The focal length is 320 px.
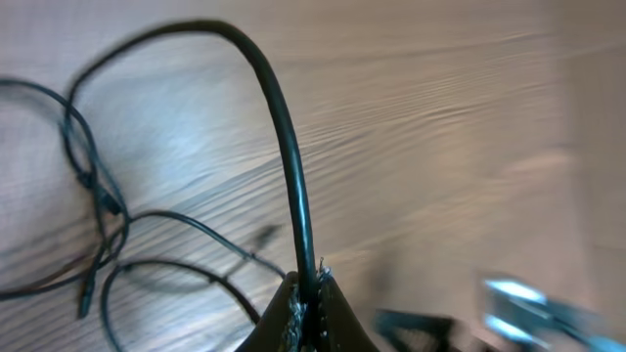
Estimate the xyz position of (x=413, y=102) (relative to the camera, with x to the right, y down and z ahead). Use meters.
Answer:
(0.128, -0.096, 0.410)

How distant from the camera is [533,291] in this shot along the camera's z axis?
0.220 metres

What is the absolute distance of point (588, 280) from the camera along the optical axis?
2.156 feet

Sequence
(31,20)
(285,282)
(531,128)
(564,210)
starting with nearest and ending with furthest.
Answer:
(285,282), (31,20), (531,128), (564,210)

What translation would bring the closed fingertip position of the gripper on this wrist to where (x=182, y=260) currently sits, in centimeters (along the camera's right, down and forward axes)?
(-11.3, 3.9, 17.9)

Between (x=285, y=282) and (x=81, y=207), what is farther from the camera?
(x=81, y=207)

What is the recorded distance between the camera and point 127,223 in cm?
25.4

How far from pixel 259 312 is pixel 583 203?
699mm

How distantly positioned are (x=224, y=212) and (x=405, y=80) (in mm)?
275

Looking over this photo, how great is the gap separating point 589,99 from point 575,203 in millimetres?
204

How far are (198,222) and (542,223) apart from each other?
23.24 inches

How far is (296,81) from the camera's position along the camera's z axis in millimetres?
328

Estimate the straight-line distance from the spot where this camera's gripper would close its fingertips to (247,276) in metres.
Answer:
0.225

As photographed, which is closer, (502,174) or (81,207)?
(81,207)

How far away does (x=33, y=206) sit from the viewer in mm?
226

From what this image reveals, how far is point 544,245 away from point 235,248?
566 mm

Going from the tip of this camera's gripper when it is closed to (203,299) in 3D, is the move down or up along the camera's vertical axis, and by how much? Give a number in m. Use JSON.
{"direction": "down", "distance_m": 0.076}

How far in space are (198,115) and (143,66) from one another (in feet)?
0.187

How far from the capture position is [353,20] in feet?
1.197

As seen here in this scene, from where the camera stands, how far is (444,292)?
1.436ft

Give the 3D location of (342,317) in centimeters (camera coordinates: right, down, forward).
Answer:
(0.6, 2.9, 6.6)

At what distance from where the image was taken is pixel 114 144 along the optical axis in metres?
0.251

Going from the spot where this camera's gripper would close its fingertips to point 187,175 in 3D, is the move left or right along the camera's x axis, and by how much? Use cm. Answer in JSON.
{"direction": "left", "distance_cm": 11.0}

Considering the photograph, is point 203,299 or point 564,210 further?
point 564,210

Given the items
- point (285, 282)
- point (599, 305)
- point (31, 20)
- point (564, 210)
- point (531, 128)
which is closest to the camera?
point (285, 282)

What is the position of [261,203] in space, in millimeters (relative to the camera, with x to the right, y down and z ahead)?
(-51, 26, 309)

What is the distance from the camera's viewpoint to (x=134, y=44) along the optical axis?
0.257 m
